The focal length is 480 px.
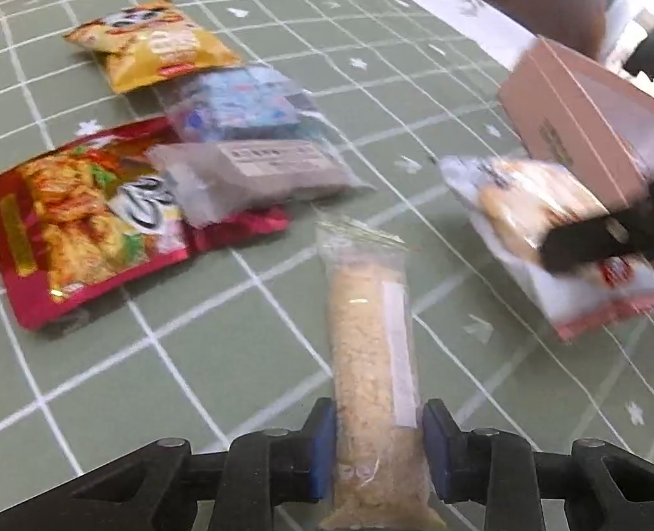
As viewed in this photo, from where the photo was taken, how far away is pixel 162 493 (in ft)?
0.237

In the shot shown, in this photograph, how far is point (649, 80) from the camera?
1.544 m

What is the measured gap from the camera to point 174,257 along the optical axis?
0.589ft

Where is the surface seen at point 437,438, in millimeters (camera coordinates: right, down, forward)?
(27, 43, 112)

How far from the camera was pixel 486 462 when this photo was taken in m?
0.092

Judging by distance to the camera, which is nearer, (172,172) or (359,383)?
(359,383)

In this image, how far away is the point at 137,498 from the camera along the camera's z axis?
0.069m

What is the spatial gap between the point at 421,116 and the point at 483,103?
0.078 meters

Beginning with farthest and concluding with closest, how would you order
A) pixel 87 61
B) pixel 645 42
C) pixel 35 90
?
pixel 645 42
pixel 87 61
pixel 35 90

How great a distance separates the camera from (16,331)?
0.152m

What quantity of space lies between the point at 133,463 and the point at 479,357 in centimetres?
16.1

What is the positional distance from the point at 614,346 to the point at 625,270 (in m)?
0.090

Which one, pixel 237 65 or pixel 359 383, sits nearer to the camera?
pixel 359 383

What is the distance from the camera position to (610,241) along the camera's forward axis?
0.158 metres

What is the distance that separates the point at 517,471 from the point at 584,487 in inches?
0.54

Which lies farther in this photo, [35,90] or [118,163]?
[35,90]

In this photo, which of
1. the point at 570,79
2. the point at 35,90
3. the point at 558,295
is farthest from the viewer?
the point at 570,79

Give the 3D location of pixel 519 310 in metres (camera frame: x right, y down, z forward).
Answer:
(0.098, 0.022, 0.228)

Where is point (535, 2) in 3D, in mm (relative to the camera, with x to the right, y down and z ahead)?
(420, -562, 823)

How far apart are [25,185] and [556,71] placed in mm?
337

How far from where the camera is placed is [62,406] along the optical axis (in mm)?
143

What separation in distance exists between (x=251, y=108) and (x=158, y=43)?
68mm

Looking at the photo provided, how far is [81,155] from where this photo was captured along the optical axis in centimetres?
19.6
